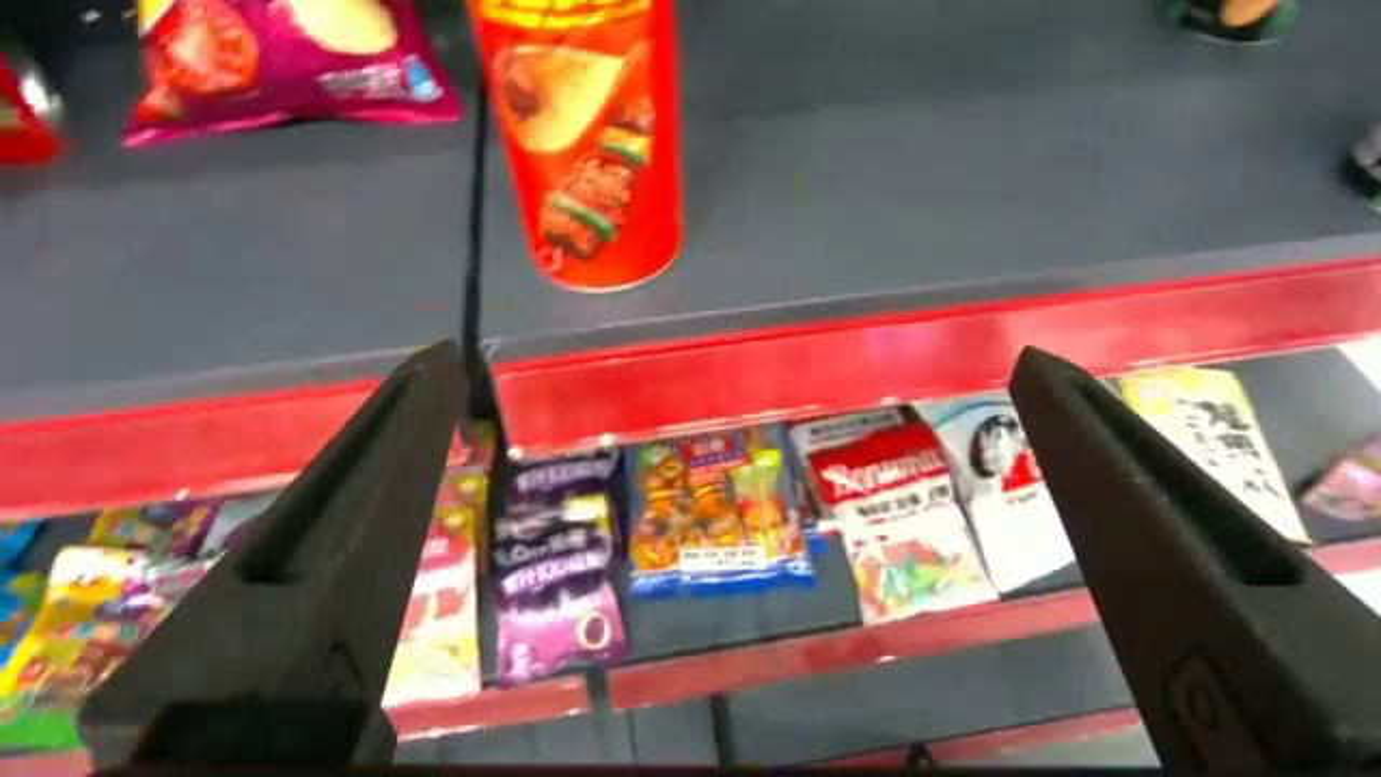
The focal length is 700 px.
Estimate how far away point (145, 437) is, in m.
0.248
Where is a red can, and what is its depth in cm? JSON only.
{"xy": [577, 55], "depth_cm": 19.8}
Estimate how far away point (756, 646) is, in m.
0.600
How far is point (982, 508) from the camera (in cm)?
64.6
